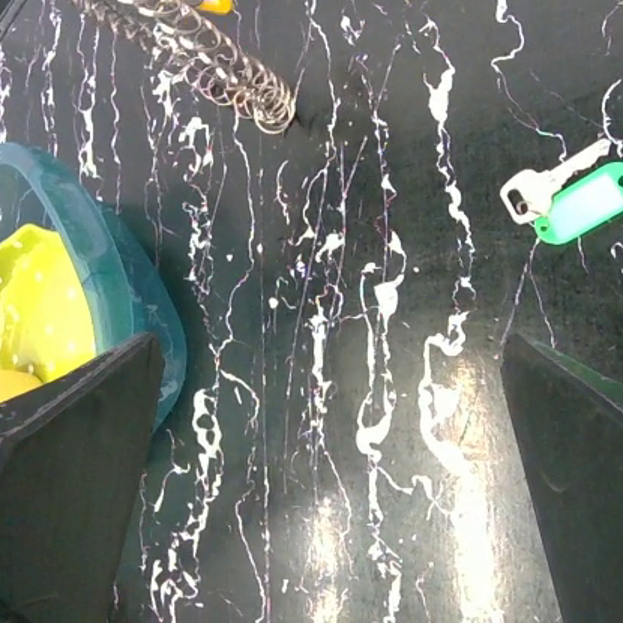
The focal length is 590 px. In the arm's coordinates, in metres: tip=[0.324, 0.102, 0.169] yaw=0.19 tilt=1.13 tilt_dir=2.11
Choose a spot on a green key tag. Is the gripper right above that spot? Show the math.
Green key tag: at (607, 191)
Going straight down, the gripper lands at: (527, 350)
Offset right in the picture ≈ 0.041 m
Offset up in the picture ≈ 0.069 m
Picture right, in the arm's axes = (cos(yaw), sin(yaw)) = (cos(0.19), sin(0.19)) = (0.982, 0.189)
Picture up, in the arm's axes = (-sin(yaw), cos(yaw)) = (-0.189, 0.982)
Move = offset right × picture right + offset up × picture up = 0.041 × (0.982, 0.189) + 0.069 × (-0.189, 0.982) = (0.027, 0.076) m
Goal = tip + move = (0.324, 0.102) + (0.027, 0.076) = (0.351, 0.178) m
Length of the move = √(0.027² + 0.076²) = 0.081 m
Lined up (within 0.02 m)? 0.081 ≥ 0.02, so no
